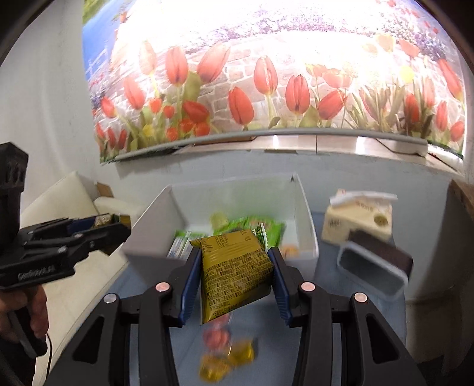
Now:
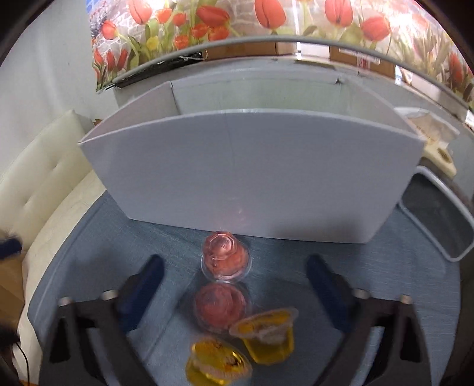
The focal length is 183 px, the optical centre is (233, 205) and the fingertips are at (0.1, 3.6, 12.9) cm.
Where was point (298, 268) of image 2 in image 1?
[260, 319]
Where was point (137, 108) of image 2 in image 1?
[150, 214]
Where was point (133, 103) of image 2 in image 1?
[147, 211]
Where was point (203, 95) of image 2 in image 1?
[194, 197]
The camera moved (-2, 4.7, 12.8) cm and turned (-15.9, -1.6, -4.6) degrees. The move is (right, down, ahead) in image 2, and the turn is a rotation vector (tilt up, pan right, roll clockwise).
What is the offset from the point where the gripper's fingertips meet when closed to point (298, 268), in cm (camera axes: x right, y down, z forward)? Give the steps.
In image 1: (260, 319)
Lens distortion: large, but it has little effect on this depth
Without the rotation = (260, 319) rotated by (15.9, 1.6, 4.6) degrees = (255, 260)
Parallax in x = 255 - 298 = -43 px
Pixels from centre = 255 - 233 = 22 px
Depth = (focal length · move right - pixels from centre · move ahead) / parallax = (183 · (-2) - 22 · 12.8) / (-43) = (-366 - 281.6) / (-43) = -647.6 / (-43) = 15.1 cm
Right of the camera ≈ 5.8 cm
Down from the camera ≈ 5.7 cm
Offset = (right, down, depth) - fingertips = (5.8, 5.7, 15.1) - (0.1, 3.6, 12.9) = (5.7, 2.1, 2.2) cm
Between the fingers? no
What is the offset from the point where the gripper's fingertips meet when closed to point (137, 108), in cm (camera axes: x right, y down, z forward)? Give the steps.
In image 1: (150, 214)
Lens distortion: too large to triangulate
Estimated depth ≈ 19.9 cm
Right of the camera ≈ -13.1 cm
Down from the camera ≈ -13.2 cm
Offset = (right, down, depth) - fingertips = (-13.1, -13.2, 19.9) - (0.1, 3.6, 12.9) = (-13.2, -16.8, 7.0) cm
Between the fingers? no
